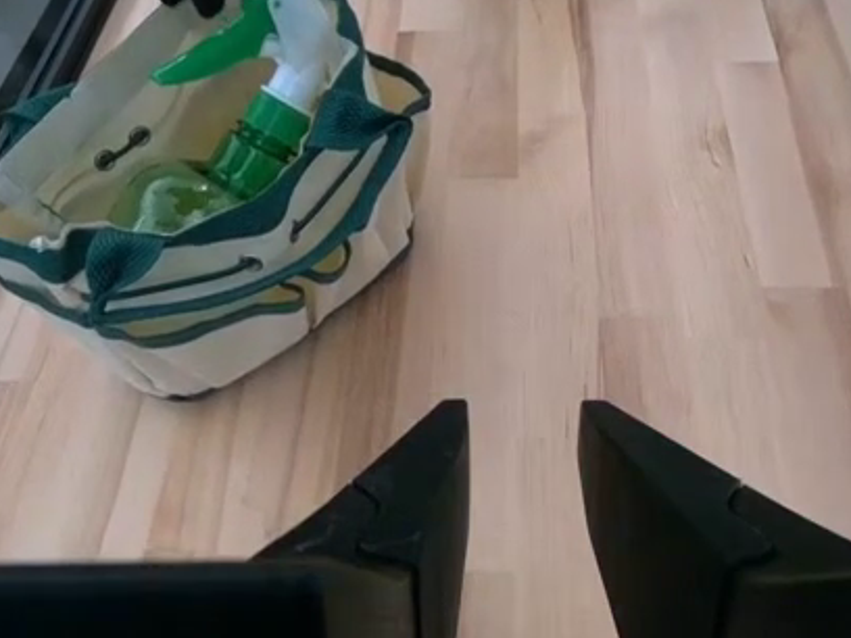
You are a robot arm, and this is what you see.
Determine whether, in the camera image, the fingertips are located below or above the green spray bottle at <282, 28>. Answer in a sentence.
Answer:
In the camera image, the fingertips are below the green spray bottle at <282, 28>.
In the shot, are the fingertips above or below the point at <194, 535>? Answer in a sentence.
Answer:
The fingertips appear above the point at <194, 535> in the shot.
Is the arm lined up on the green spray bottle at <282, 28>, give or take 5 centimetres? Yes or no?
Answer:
No
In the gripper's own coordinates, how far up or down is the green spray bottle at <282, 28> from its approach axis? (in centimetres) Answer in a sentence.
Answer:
The gripper's vertical error to the green spray bottle at <282, 28>, expressed in its own frame, is 7.4 centimetres up.
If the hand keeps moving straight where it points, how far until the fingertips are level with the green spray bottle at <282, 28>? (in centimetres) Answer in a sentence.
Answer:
In the gripper's forward direction, the gap from the tips to the green spray bottle at <282, 28> measures 21.0 centimetres.
